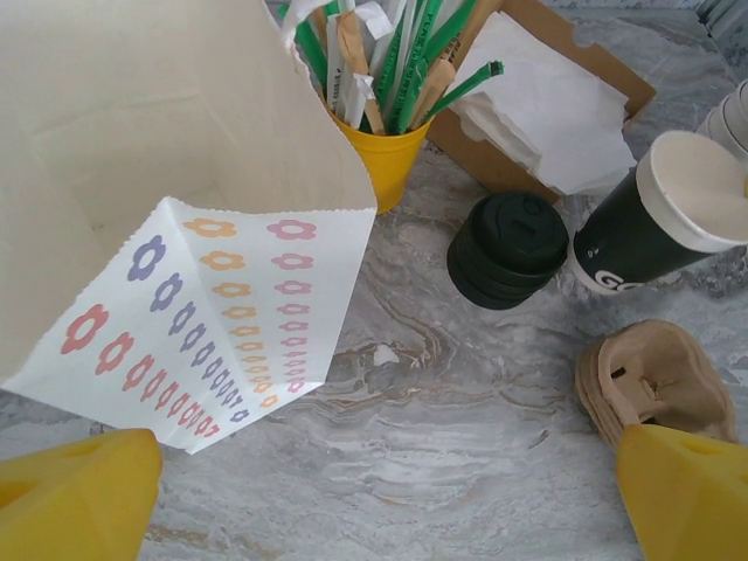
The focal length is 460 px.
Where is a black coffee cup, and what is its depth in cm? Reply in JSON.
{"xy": [676, 213], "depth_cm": 27.5}
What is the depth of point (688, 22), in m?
0.673
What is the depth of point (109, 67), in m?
0.277
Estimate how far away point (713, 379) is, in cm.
36.0
